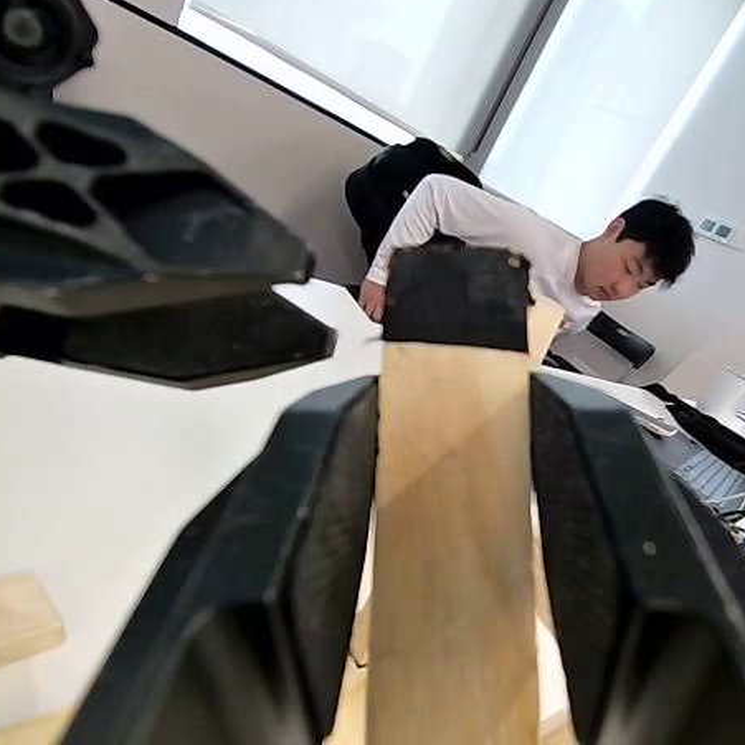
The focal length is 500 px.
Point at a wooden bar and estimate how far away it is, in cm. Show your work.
Position in the image: (456, 531)
Opposite edges: (376, 492), (528, 499)
Apparent size = √((528 − 376)² + (499 − 492)²) = 152 px
Physical size ≈ 2.7 cm
Depth = focal length × physical size / apparent size = 500 × 2.7 / 152 = 8.9 cm
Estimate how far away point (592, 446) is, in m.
0.068
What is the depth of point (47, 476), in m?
0.314
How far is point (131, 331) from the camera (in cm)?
9.6
